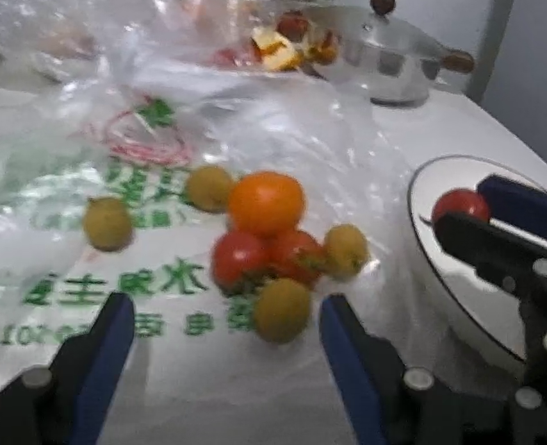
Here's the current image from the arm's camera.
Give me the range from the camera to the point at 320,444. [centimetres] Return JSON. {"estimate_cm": 13.2}
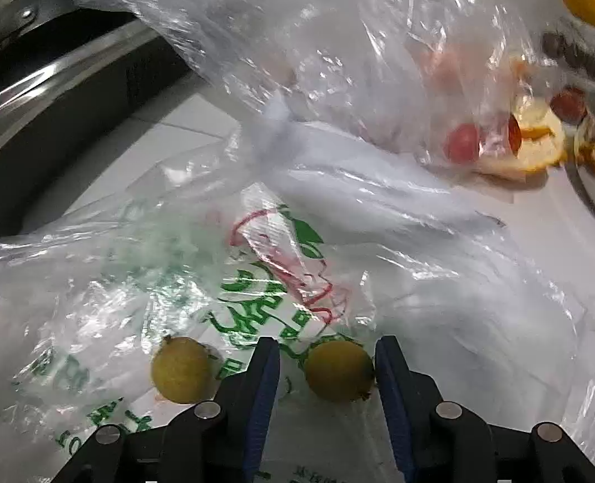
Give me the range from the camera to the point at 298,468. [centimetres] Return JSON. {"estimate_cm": 10.7}
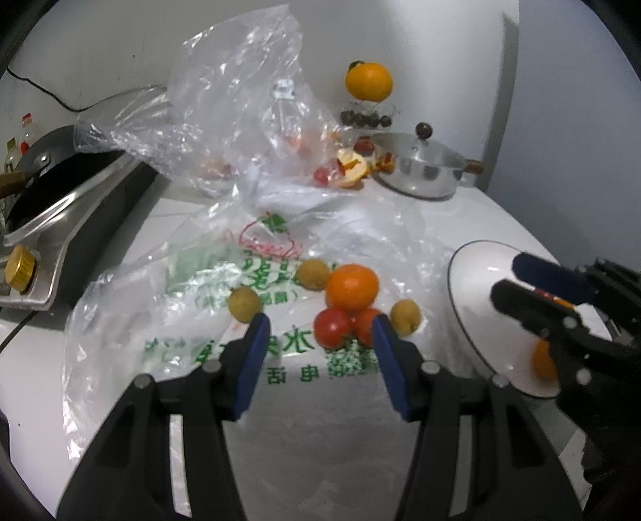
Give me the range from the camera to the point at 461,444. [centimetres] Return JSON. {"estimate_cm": 10.3}
